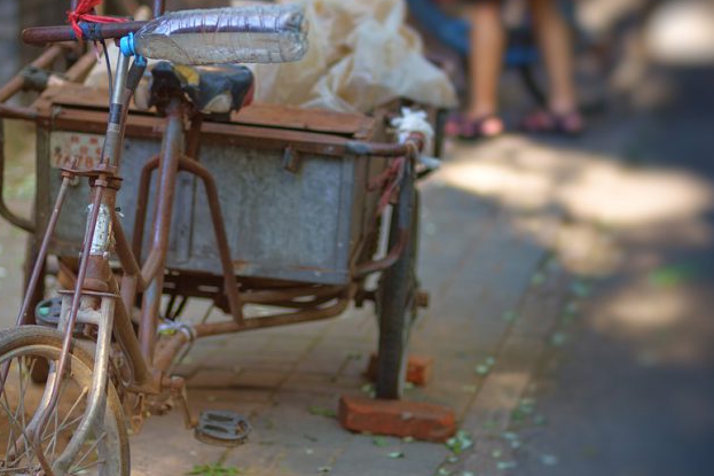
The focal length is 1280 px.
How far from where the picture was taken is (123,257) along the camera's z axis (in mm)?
3488

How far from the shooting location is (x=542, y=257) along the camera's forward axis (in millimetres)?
6646

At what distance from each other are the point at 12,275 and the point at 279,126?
2387 mm

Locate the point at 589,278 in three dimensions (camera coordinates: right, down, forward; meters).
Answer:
(1.13, 0.20, 6.32)

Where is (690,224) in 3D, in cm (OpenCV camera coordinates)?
(30, -1, 117)

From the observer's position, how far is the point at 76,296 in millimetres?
3154

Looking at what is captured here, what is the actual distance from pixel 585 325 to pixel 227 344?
1.59 metres

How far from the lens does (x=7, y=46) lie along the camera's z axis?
7802mm

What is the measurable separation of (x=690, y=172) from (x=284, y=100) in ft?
11.3

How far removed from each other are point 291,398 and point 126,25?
2.05 metres

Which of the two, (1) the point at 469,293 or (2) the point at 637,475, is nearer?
(2) the point at 637,475

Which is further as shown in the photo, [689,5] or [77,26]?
[77,26]

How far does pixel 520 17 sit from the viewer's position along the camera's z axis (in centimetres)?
945

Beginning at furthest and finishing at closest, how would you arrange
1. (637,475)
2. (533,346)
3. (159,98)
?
(533,346), (159,98), (637,475)

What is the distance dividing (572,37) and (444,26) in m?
0.90

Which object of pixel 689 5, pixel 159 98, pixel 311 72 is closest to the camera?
pixel 689 5

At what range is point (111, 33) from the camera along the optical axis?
10.4 feet

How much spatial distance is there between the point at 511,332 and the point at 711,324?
4.65 m

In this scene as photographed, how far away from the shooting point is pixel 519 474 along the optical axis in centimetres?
426

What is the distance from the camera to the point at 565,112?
28.3 feet

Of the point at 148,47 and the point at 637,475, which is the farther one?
the point at 148,47

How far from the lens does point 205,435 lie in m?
4.31

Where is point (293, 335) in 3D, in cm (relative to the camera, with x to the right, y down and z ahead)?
(-28, 43, 560)
